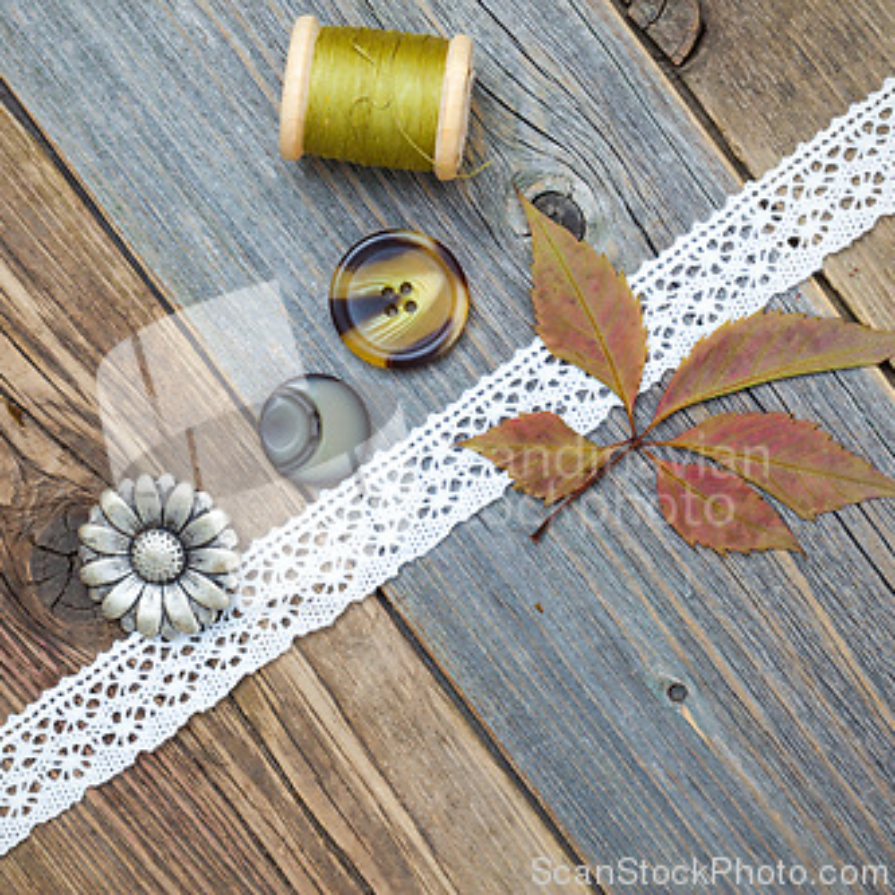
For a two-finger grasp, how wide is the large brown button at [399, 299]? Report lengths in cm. 2.7 centimeters
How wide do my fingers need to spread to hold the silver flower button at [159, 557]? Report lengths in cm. 3.2 centimeters
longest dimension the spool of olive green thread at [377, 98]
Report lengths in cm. 3.4 centimeters
